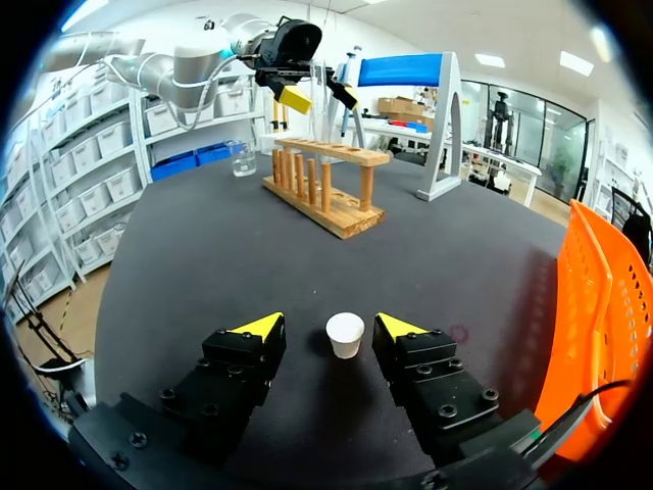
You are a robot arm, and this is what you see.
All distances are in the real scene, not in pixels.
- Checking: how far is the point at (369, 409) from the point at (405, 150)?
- It comes to 353 centimeters.
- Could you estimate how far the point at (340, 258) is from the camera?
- Approximately 21 centimeters.
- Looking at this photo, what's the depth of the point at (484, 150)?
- 140 centimeters, roughly.
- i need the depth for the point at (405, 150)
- Roughly 307 centimeters.
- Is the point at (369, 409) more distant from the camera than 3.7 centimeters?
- yes
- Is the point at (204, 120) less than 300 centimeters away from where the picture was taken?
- yes
